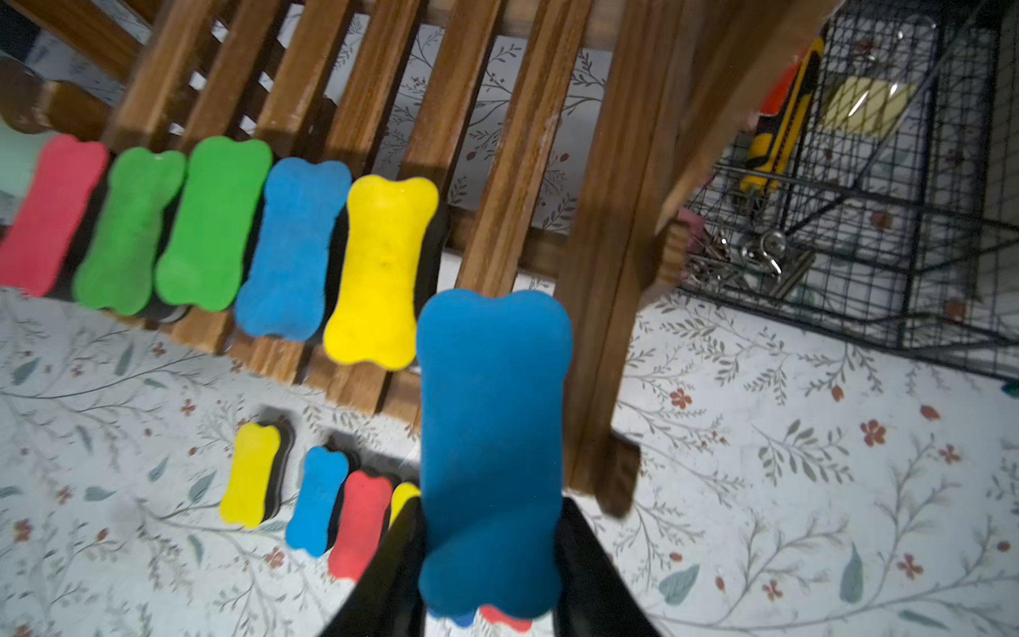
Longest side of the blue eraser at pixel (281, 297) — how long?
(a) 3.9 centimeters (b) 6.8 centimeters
b
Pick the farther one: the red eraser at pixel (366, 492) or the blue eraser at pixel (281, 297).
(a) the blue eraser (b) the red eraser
b
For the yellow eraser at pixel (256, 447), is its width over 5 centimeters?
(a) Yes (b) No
b
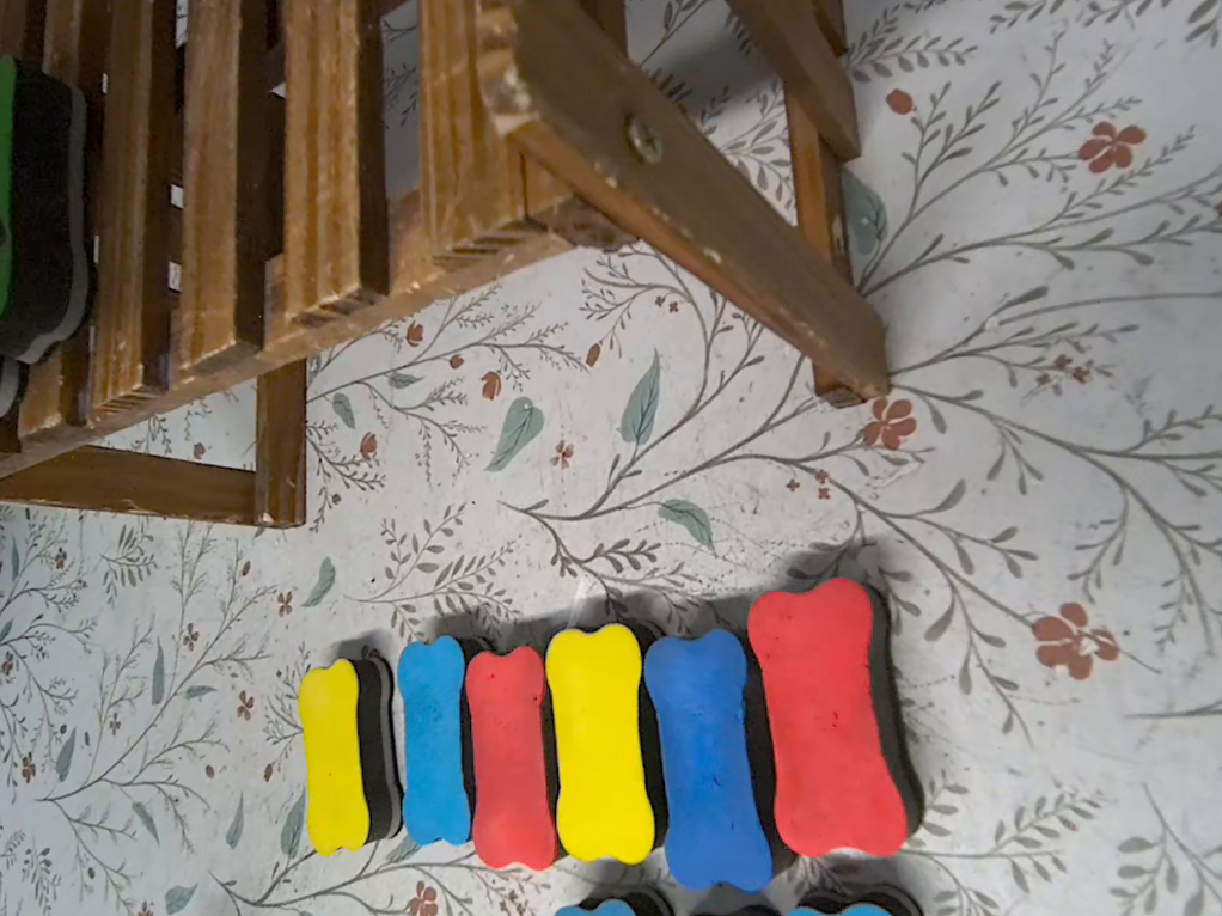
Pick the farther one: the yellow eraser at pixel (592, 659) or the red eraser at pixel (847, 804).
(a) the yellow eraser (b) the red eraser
a
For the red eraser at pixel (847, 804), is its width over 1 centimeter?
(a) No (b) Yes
b
